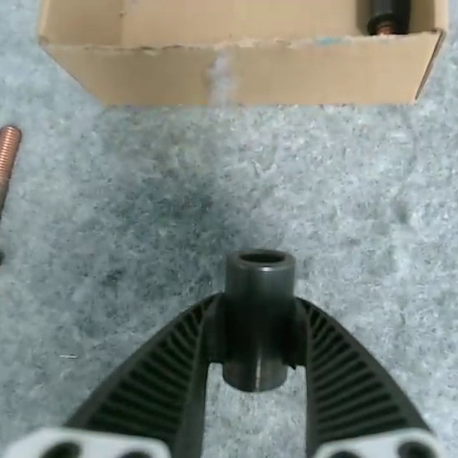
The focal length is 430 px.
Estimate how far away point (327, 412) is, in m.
0.085
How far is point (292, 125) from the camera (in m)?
0.200
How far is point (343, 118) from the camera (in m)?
0.199
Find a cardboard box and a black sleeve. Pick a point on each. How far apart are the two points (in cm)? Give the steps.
Cardboard box: at (241, 63), depth ≈ 16.8 cm
Black sleeve: at (261, 304), depth ≈ 11.6 cm
Offset across the image ≈ 8.4 cm
Depth offset = 16.8 − 11.6 = 5.2 cm
Straight-line distance = √(offset across the image² + depth offset²) = √(8.4² + 5.2²) = 9.9 cm
